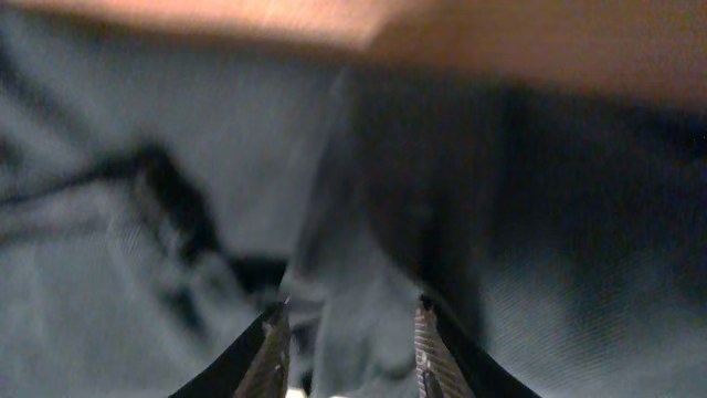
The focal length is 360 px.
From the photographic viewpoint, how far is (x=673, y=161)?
94 millimetres

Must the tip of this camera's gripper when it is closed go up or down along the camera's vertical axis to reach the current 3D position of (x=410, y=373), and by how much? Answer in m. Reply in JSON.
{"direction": "down", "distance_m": 0.026}

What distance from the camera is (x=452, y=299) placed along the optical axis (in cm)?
11.3

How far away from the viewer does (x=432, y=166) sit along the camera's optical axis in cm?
11.1

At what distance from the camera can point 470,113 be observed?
10.6 cm

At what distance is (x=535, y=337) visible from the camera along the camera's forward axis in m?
0.11

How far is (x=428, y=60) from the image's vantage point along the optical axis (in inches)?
4.23

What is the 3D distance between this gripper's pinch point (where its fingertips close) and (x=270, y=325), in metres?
0.02

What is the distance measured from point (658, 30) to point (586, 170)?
1.60 inches

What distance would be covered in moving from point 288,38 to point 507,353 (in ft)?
0.39

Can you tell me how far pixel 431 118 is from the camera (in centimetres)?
10.9

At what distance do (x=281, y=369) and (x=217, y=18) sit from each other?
0.346 feet

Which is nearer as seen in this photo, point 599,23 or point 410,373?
point 599,23

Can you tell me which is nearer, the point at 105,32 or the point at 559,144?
the point at 559,144

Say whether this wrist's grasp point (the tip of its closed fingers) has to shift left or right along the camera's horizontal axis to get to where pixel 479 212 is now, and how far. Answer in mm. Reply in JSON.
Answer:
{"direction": "right", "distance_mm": 39}

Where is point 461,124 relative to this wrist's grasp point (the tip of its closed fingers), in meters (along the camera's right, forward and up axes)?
(0.033, 0.012, 0.057)

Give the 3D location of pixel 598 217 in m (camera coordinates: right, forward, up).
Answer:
(0.070, 0.100, -0.006)

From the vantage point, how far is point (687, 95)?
9.8cm

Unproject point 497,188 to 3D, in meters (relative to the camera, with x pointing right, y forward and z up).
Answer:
(0.044, 0.106, 0.003)

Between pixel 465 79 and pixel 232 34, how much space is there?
0.246 ft

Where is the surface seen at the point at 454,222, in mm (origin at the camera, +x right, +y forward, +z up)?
(32, 111, -8)

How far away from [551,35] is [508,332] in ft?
0.29

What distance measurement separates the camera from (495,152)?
10.5cm

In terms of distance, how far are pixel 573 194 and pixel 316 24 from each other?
0.295ft
